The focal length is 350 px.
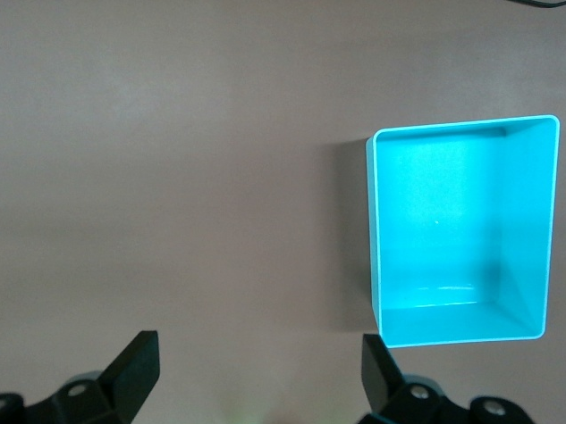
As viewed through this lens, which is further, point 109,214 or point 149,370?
point 109,214

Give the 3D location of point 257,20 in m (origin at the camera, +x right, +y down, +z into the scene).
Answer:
(-0.035, -0.266, 0.478)

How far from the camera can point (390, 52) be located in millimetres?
480

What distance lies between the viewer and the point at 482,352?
0.581 metres

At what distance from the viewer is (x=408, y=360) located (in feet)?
1.921

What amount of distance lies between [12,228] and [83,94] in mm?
256

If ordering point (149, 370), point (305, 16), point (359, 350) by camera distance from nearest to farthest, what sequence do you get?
point (149, 370) < point (305, 16) < point (359, 350)

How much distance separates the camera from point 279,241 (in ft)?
1.798

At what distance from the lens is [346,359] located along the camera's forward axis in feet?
1.937

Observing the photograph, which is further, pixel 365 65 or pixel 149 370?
pixel 365 65

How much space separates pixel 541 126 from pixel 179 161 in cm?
49.3

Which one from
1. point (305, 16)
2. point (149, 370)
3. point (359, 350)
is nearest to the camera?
point (149, 370)

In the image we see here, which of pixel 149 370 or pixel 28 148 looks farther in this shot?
pixel 28 148

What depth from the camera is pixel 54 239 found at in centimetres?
56.7

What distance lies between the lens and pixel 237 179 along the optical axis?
52.8cm

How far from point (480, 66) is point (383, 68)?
0.452 feet

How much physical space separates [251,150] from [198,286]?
0.242 m

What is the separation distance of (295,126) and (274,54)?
10.4 cm

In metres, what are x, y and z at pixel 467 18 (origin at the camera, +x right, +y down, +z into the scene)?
(0.253, -0.266, 0.468)

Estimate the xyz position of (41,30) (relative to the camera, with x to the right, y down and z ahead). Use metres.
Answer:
(-0.346, -0.260, 0.496)

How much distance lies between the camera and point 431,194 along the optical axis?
52.5 centimetres

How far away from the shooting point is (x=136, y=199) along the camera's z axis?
54.5cm

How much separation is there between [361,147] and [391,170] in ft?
0.185
